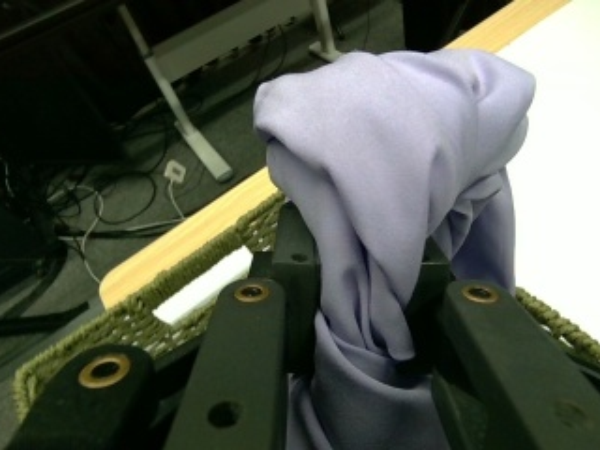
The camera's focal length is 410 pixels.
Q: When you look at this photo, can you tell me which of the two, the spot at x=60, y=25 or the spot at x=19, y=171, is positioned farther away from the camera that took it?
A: The spot at x=19, y=171 lies farther out.
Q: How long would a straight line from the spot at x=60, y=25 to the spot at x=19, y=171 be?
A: Around 101.8 centimetres.
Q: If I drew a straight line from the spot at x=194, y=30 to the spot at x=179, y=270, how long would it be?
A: 149.8 centimetres
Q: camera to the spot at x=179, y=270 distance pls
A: The spot at x=179, y=270 sits about 28.1 centimetres away.
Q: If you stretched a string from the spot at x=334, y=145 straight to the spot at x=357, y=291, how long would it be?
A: roughly 3.1 centimetres
